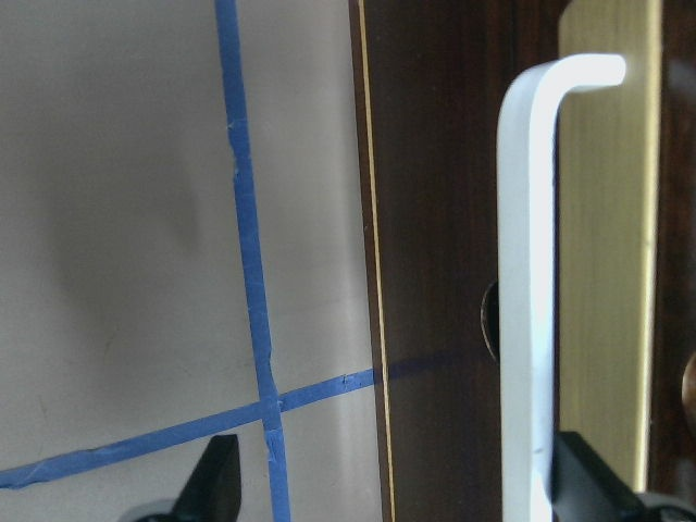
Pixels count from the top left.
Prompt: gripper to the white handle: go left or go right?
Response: To bring the tool in line with the white handle, nudge it right.

